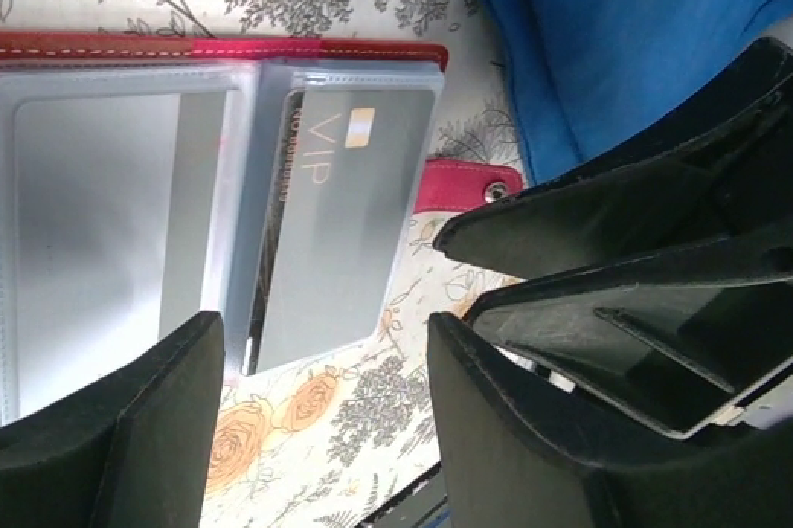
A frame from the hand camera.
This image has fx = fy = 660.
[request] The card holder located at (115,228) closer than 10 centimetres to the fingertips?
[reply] yes
